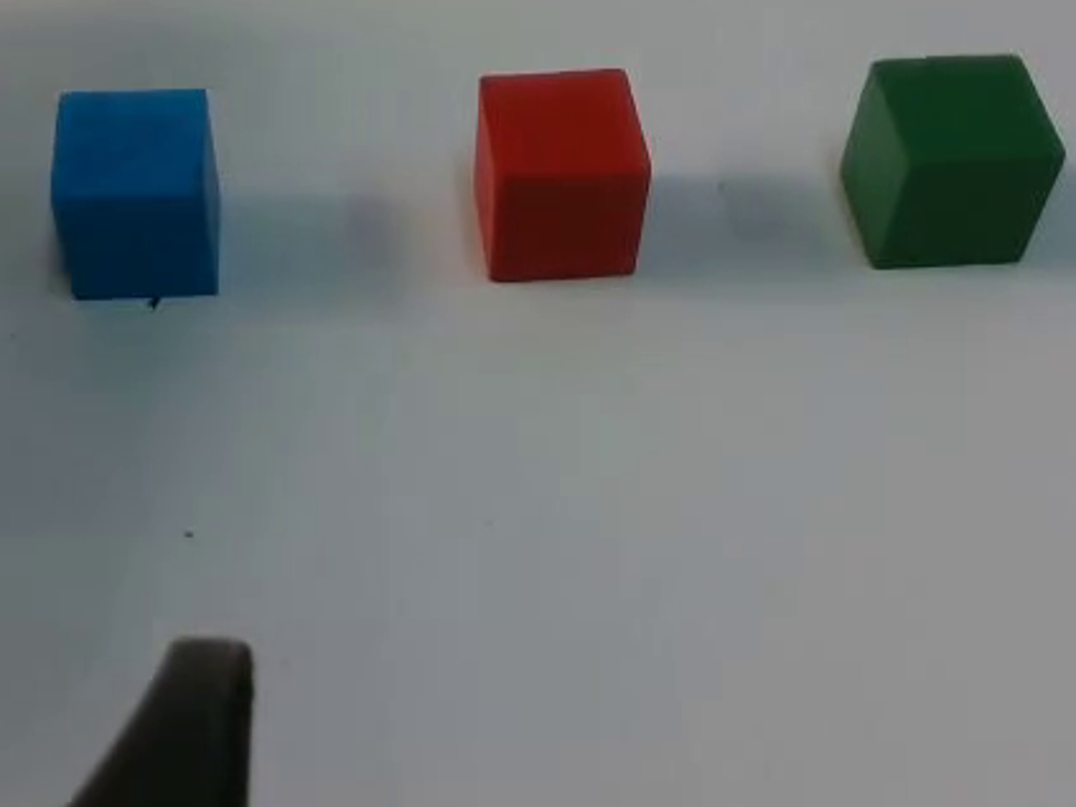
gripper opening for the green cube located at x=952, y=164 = 71 millimetres.
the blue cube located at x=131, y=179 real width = 54 millimetres.
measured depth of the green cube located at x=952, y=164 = 488 millimetres.
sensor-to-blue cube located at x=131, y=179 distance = 493 millimetres.
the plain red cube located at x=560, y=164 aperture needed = 57 millimetres.
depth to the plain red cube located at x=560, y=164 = 493 millimetres.
